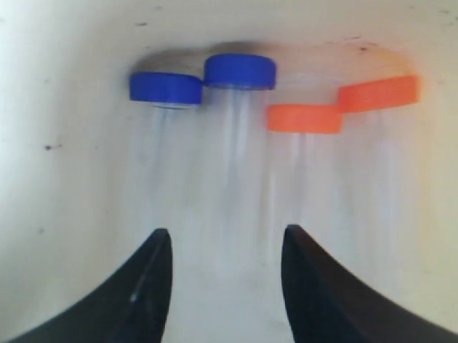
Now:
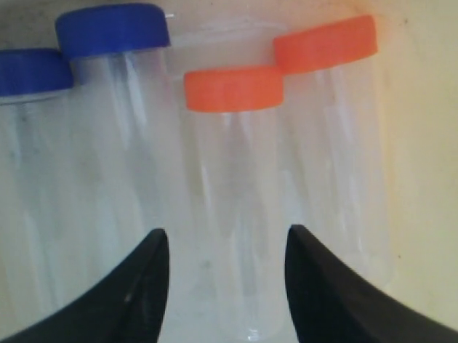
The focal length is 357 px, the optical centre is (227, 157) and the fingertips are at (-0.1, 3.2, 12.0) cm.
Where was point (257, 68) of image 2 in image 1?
[323, 106]
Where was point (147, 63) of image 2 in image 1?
[256, 99]
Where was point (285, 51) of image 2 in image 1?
[346, 96]
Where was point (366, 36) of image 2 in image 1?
[409, 90]
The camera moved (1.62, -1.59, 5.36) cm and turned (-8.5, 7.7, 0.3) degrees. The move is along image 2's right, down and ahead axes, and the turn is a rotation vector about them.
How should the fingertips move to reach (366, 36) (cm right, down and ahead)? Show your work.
Match in image 1: (409, 90)
Lens distortion: small
With the camera's turn undone = (409, 90) rotated by (8.5, -7.7, -0.3) degrees = (357, 38)
Disparity in x = 357 − 366 = -9 px, too small to triangulate
Estimated depth ≈ 13.6 cm
Right of the camera = (x − centre x) × depth ÷ focal length = (366 − 227) × 13.6 ÷ 357 = 5.3 cm
Down from the camera = (y − centre y) × depth ÷ focal length = (36 − 157) × 13.6 ÷ 357 = -4.6 cm
From the fingertips = (right, down, depth) − fingertips = (5.3, -4.6, 13.6) − (-0.1, 3.2, 12.0) = (5.4, -7.8, 1.6) cm
Between the fingers? no
